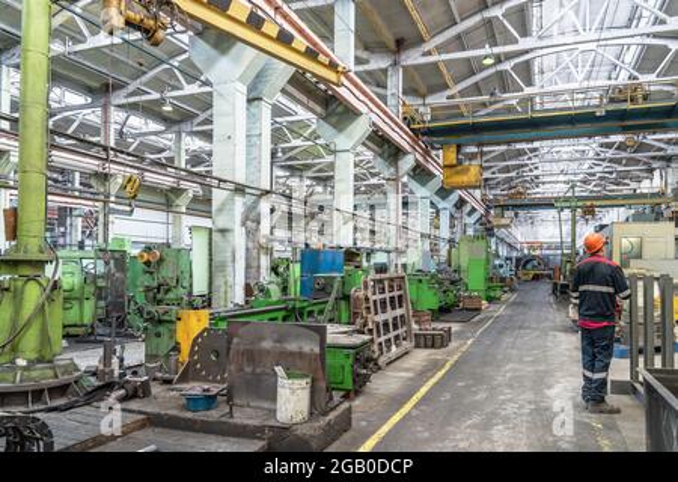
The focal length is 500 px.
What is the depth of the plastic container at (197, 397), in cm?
476.2
